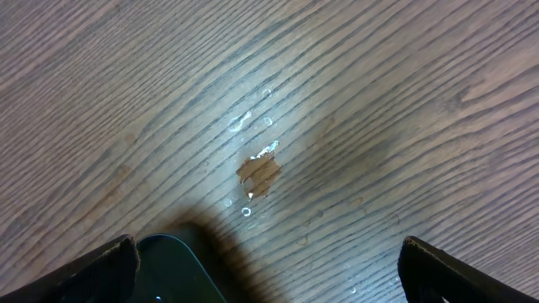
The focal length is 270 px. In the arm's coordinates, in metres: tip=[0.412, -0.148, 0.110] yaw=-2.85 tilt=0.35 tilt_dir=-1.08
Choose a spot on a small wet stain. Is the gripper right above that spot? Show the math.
Small wet stain: at (258, 172)
Spot straight below the gripper: (278, 182)
Error right in the picture ≈ -0.015 m
Error up in the picture ≈ 0.008 m
Picture right, in the arm's axes = (cos(yaw), sin(yaw)) = (cos(-2.85), sin(-2.85)) = (-0.958, -0.287)
Picture up, in the arm's axes = (-sin(yaw), cos(yaw)) = (0.287, -0.958)
Move = error right * picture right + error up * picture up = -0.015 * (-0.958, -0.287) + 0.008 * (0.287, -0.958) = (0.017, -0.003) m
New position = tip + move = (0.412, -0.148) + (0.017, -0.003) = (0.429, -0.151) m
Distance to move = sqrt(0.017^2 + (-0.003)^2) = 0.017 m
Lined up (within 0.02 m)? 0.017 < 0.02, so yes
